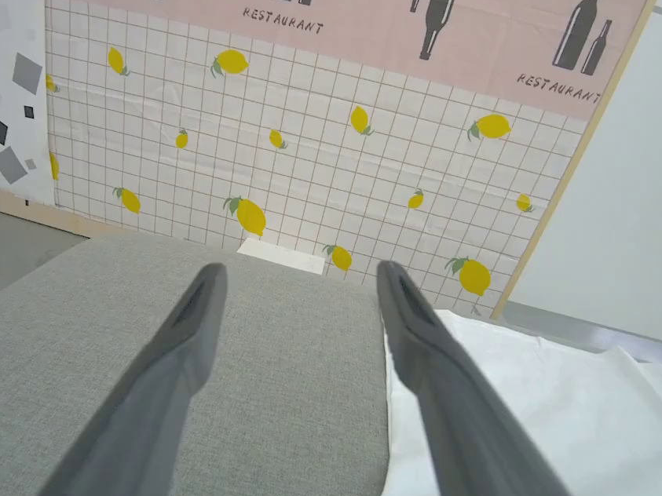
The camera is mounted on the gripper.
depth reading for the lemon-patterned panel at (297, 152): 93 centimetres.
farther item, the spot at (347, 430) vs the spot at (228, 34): The spot at (228, 34).
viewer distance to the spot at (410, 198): 96 centimetres.
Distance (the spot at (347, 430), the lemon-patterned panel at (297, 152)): 74 centimetres.
